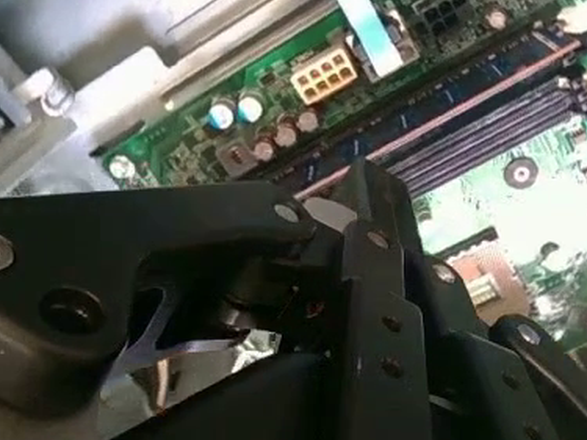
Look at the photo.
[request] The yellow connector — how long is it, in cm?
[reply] 1.9 centimetres
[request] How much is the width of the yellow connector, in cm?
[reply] 1.2 centimetres
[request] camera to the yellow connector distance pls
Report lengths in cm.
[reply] 18.8 centimetres
